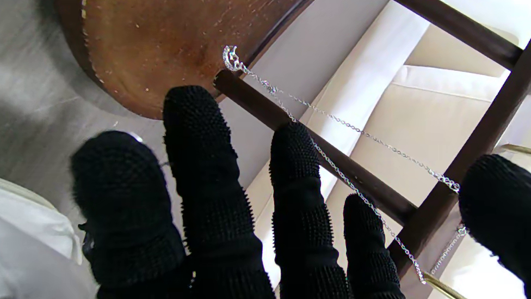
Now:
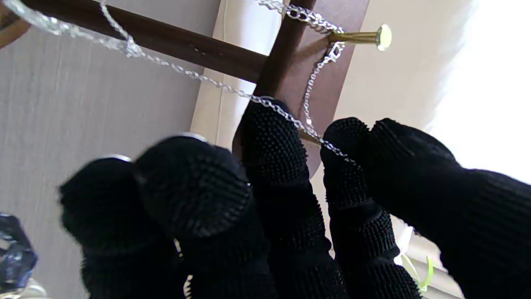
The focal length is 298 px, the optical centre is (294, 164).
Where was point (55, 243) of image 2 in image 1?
hidden
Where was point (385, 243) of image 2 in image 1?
on the gripper
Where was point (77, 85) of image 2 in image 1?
hidden
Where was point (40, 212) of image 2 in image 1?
hidden
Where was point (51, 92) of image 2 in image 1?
hidden
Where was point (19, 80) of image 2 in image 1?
hidden
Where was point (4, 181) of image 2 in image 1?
hidden
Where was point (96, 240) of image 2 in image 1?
on the gripper
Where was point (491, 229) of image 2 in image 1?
on the gripper
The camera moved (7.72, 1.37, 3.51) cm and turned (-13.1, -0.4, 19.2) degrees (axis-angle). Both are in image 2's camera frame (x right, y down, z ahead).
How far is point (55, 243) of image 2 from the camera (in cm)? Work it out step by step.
Same point in image 1: hidden, so can't triangulate
Depth ~ 24.9 cm
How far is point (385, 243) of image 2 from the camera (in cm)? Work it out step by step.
Same point in image 1: it moves with the camera, so can't triangulate
Depth ~ 10.5 cm
